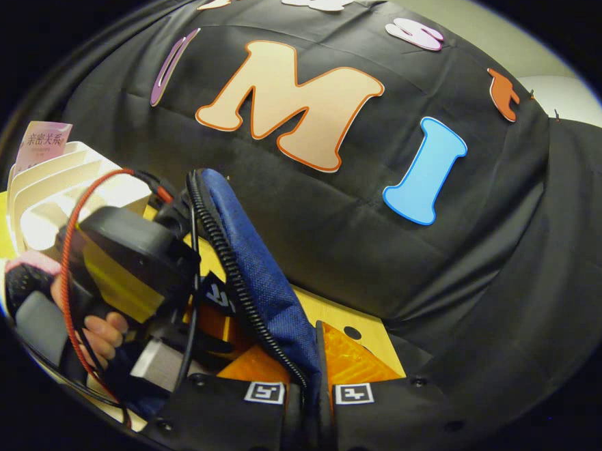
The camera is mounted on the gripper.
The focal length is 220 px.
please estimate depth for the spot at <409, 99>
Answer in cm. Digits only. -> 39.4
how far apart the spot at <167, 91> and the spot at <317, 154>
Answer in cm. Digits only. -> 49.7
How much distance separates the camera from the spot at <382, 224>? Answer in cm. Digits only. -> 49.3
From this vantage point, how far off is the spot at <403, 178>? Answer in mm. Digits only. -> 457
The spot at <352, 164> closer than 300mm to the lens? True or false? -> false
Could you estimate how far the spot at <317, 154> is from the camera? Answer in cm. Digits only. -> 45.2
